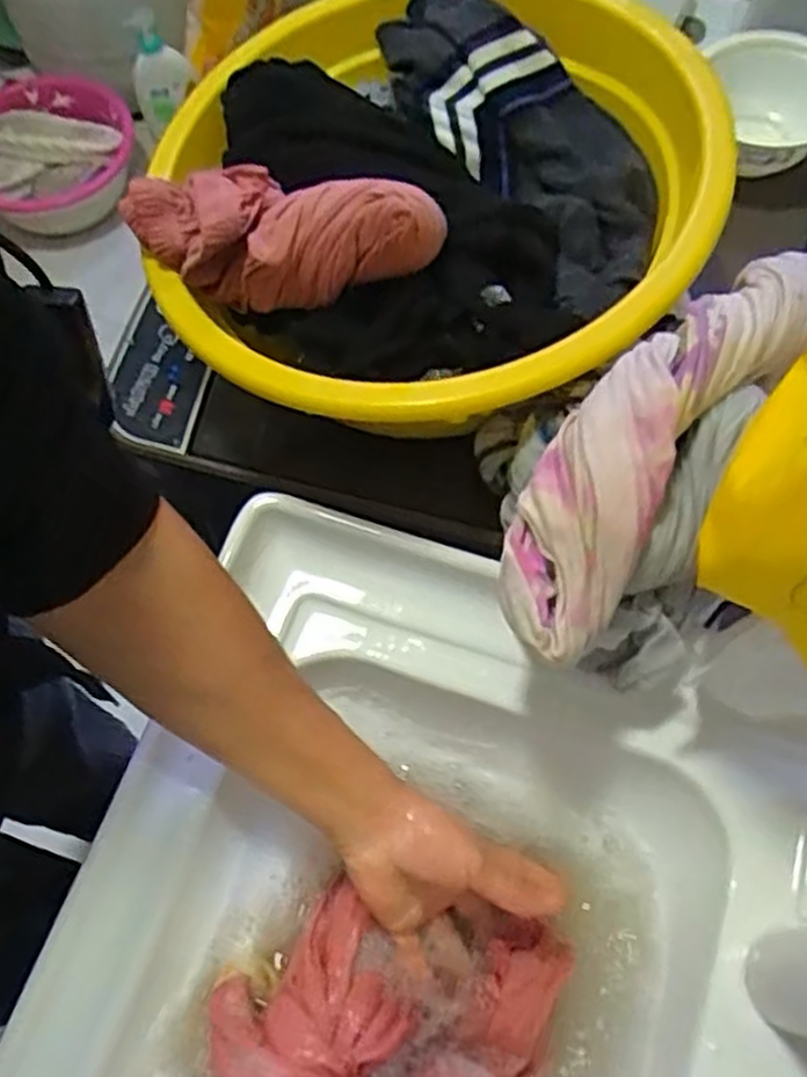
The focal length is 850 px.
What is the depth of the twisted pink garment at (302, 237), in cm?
50.9
